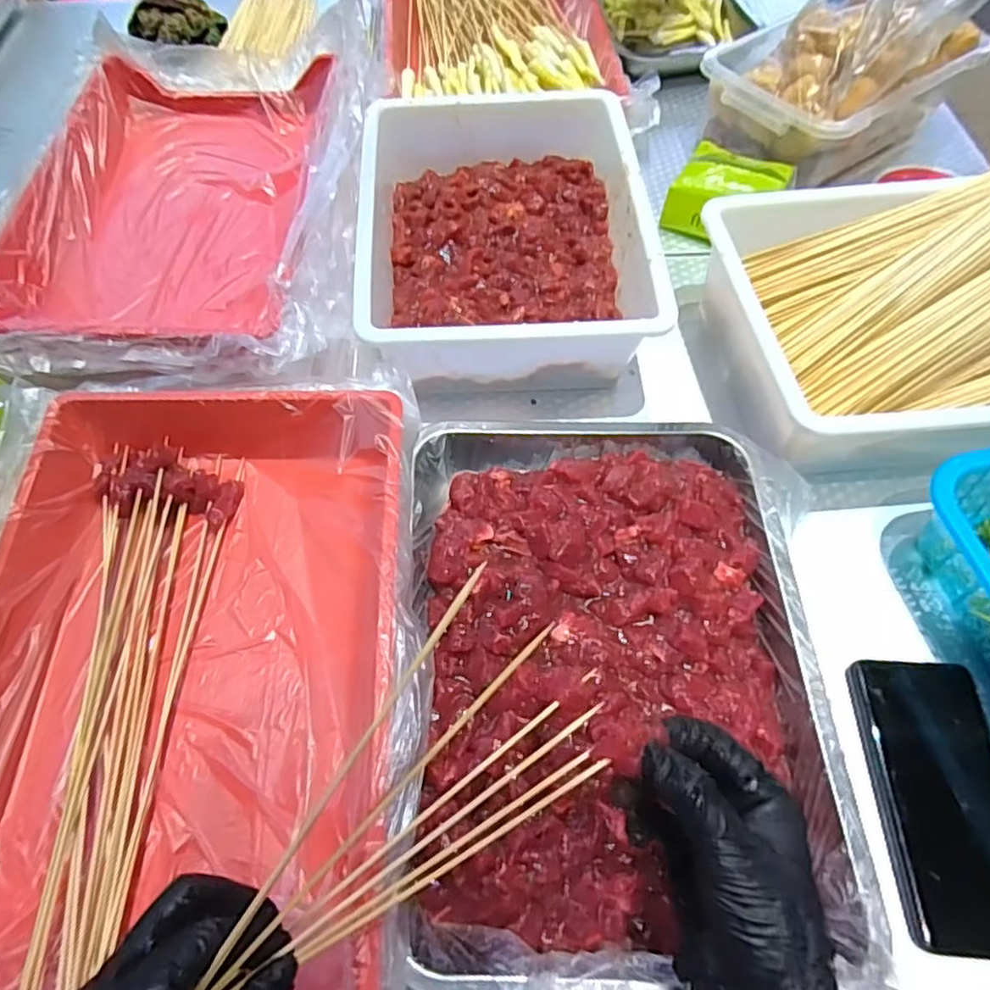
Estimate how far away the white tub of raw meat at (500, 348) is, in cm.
57.8
